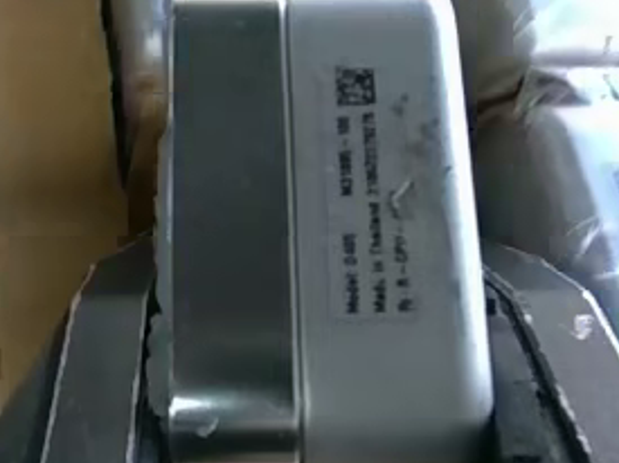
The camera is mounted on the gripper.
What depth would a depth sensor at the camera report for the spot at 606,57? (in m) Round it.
0.12 m
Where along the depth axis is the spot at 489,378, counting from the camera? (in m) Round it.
0.07 m
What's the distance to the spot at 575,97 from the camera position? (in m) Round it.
0.11 m
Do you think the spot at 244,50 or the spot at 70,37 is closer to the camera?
The spot at 244,50
